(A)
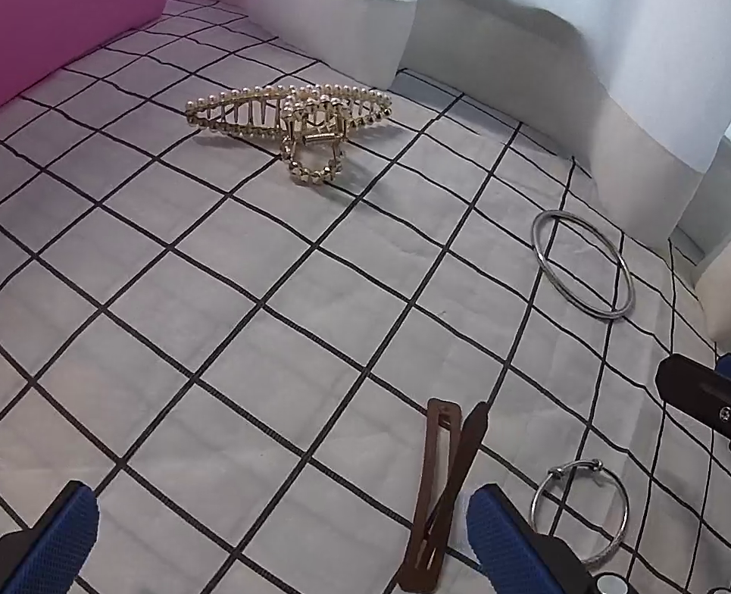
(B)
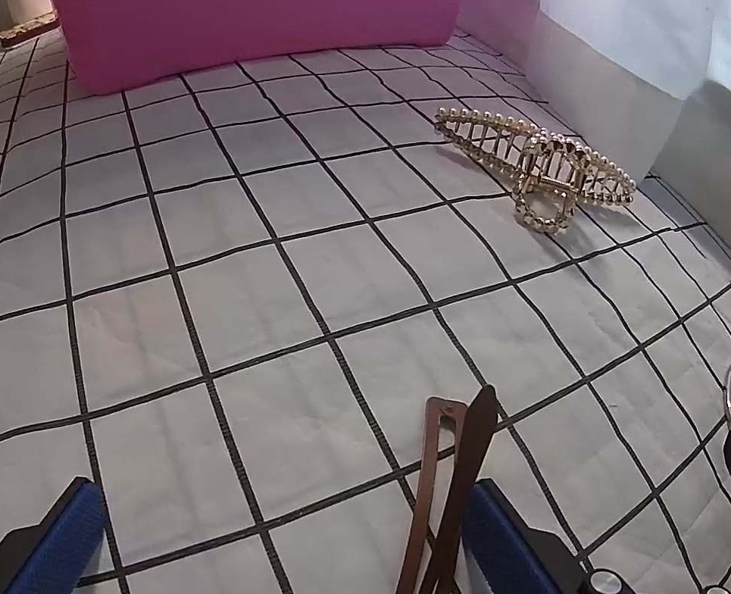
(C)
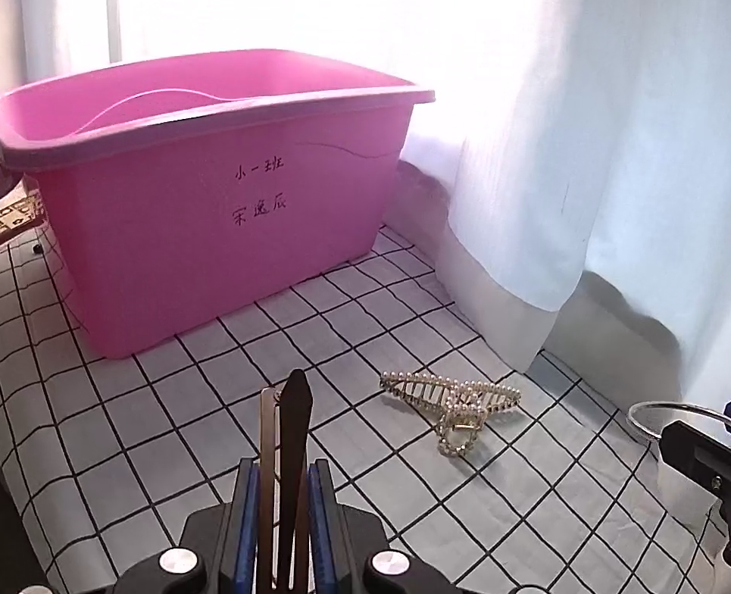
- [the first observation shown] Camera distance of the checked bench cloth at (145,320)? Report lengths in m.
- The checked bench cloth at (145,320) is at a depth of 0.159 m.
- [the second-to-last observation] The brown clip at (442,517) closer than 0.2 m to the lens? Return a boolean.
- True
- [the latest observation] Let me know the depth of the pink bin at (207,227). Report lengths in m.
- The pink bin at (207,227) has a depth from the camera of 0.306 m.
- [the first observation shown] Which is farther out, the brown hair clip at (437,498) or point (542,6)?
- Looking at the brown hair clip at (437,498) and point (542,6), the one further back is point (542,6).
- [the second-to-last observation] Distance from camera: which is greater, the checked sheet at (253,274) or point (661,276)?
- Looking at the checked sheet at (253,274) and point (661,276), the one further back is point (661,276).
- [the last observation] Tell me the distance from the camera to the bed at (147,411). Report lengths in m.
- Relative to the camera, the bed at (147,411) sits at a depth of 0.293 m.
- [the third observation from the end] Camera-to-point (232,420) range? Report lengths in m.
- Measured from the camera, point (232,420) is 0.146 m away.
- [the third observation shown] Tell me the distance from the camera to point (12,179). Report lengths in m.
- From where the picture was taken, point (12,179) is about 0.234 m away.
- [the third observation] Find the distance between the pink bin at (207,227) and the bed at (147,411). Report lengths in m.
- Straight-line distance, the pink bin at (207,227) to the bed at (147,411): 0.137 m.
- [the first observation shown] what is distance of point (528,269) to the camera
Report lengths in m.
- Relative to the camera, point (528,269) sits at a depth of 0.226 m.
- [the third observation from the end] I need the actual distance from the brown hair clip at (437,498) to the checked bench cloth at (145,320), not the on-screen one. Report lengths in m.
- The vector from the brown hair clip at (437,498) to the checked bench cloth at (145,320) has a length of 0.124 m.
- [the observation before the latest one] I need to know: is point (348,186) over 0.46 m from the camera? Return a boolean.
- False
